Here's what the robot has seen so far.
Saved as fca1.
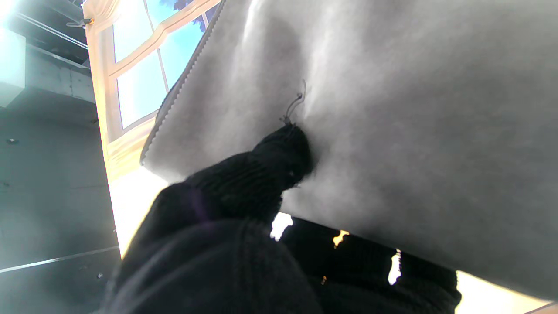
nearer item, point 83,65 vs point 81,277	Point 81,277
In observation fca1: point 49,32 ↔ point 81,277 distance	2.21 m
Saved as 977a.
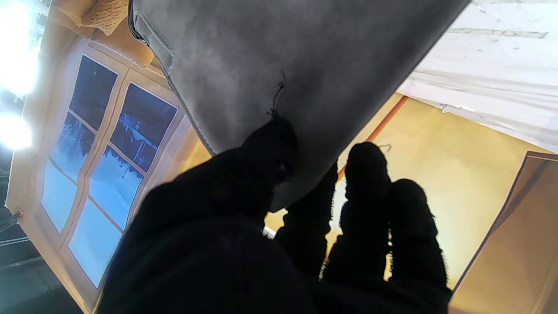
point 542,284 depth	0.41 m
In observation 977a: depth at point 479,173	0.45 m
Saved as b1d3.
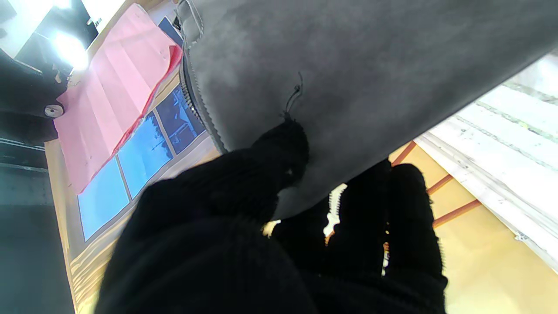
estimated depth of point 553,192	0.23 m
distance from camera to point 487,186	0.36 m
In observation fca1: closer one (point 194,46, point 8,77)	Point 194,46
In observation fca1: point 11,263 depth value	1.60 m
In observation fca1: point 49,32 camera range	2.16 m
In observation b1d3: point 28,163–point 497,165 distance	3.41 m
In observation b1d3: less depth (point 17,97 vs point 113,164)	Point 17,97
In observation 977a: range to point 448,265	0.45 m
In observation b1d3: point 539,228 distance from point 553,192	0.13 m
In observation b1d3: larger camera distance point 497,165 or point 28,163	Point 28,163
